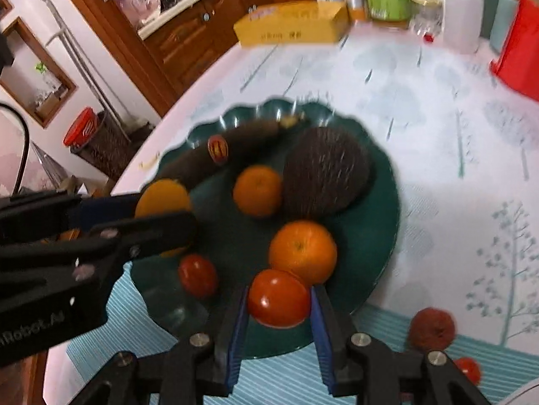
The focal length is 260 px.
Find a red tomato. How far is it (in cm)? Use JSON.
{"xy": [278, 297], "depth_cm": 10.9}
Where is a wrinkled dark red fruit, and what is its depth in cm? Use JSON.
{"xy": [432, 330], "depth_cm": 12.6}
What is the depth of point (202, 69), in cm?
114.2
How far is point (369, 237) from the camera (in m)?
0.173
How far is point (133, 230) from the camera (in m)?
0.101
